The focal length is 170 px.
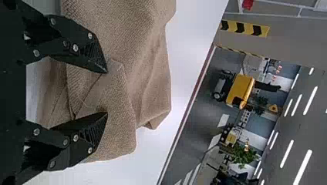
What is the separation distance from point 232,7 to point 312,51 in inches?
39.64

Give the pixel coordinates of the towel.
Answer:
(135, 77)

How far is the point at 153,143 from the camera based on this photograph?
44.0 cm

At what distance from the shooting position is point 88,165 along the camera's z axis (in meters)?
0.28

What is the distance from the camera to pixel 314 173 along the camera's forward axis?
4.12 meters

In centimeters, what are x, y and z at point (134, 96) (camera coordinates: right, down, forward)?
(-5.9, 0.9, 31.5)

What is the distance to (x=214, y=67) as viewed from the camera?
3454mm

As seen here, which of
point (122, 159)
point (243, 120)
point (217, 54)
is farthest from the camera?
point (243, 120)

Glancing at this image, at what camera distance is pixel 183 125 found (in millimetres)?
3103

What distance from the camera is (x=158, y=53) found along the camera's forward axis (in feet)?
1.07

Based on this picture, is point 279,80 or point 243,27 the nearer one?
point 243,27

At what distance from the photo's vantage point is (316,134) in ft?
16.31

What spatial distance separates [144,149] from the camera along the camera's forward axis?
0.41 metres

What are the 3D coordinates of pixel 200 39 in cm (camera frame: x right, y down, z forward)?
(9.4, -14.4, 46.1)

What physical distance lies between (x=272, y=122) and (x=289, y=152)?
6992 mm

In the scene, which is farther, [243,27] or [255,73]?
[255,73]

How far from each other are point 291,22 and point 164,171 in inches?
115.07

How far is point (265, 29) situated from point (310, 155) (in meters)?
4.80
